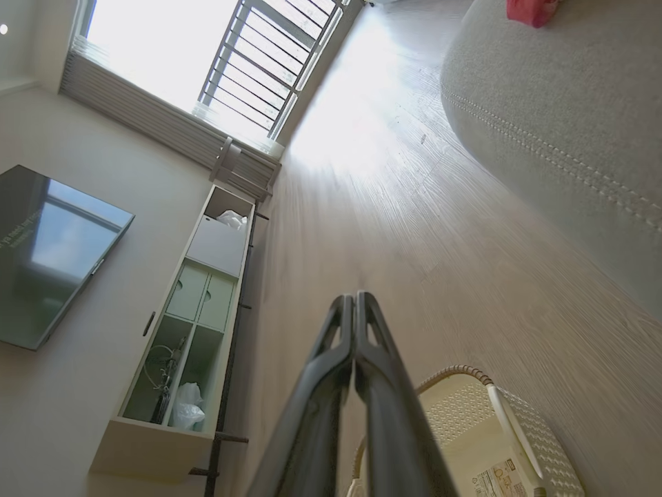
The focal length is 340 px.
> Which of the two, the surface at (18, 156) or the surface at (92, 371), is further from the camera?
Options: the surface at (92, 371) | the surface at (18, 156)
the surface at (18, 156)
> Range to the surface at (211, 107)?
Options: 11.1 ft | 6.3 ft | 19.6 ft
11.1 ft
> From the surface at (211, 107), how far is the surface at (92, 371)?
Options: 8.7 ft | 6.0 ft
8.7 ft
